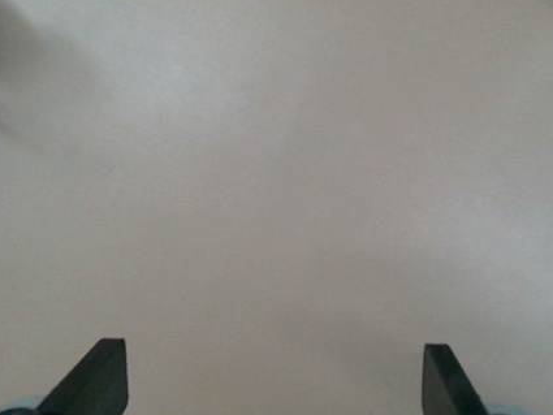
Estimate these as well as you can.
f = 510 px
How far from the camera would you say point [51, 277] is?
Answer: Its depth is about 564 mm.
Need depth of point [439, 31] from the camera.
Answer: Around 525 mm.
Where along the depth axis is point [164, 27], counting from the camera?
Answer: Around 538 mm.
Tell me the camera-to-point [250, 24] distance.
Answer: About 534 mm from the camera.
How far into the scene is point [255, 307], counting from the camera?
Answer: The camera is 558 mm from point [255, 307].
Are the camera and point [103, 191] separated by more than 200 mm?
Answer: Yep.
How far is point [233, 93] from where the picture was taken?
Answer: Point [233, 93] sits about 541 mm away.
